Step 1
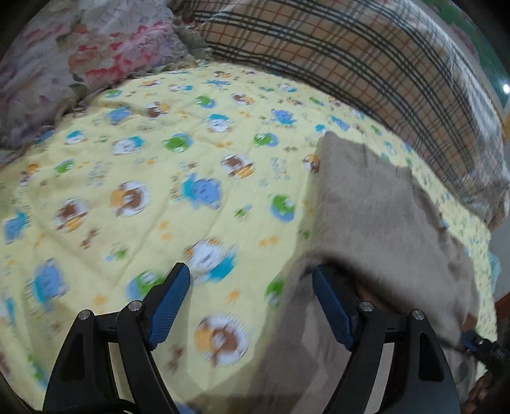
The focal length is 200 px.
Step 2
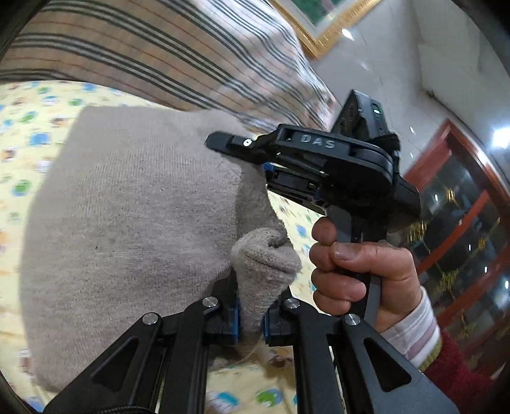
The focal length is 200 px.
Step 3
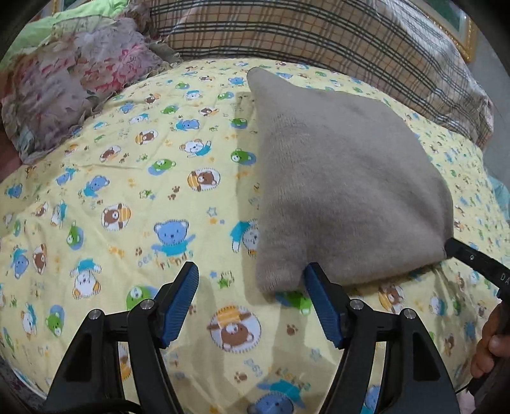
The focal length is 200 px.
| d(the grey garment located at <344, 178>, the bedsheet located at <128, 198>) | 179 millimeters |
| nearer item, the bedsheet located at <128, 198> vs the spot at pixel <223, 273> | the spot at pixel <223, 273> |
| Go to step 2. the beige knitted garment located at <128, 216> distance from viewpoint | 108 millimeters |
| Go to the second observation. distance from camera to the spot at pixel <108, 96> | 241 millimeters |
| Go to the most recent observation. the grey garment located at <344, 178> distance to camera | 115 millimeters |
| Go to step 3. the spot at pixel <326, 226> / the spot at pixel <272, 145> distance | 67 millimeters |
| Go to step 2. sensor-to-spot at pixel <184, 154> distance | 136 millimeters |
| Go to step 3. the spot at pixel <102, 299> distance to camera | 99 millimeters |
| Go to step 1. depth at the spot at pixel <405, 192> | 213 millimeters |
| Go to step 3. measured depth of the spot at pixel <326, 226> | 107 millimeters |
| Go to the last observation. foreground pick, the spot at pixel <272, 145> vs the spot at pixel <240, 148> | the spot at pixel <272, 145> |
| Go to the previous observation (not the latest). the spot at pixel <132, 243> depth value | 104 millimeters |
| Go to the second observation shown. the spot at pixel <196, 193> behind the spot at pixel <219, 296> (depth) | 46 millimeters |
